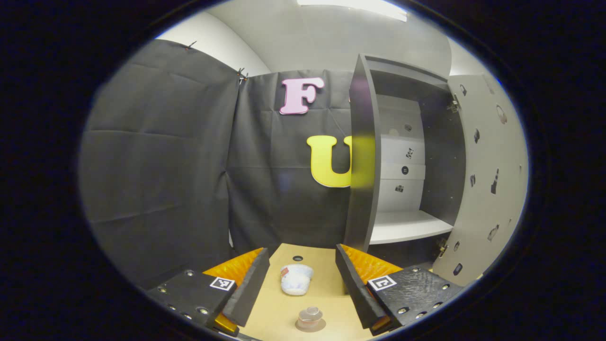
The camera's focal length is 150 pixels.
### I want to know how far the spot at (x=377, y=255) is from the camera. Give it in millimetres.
About 501 millimetres.

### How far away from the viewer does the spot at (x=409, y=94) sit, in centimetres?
Approximately 45.5 centimetres.

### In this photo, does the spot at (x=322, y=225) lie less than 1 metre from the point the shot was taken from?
Yes.

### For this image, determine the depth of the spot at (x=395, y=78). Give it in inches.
Somewhere near 13.9 inches.

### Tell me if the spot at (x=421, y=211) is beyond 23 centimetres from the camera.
Yes.

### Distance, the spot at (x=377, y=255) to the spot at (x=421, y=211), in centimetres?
Around 30.1 centimetres.

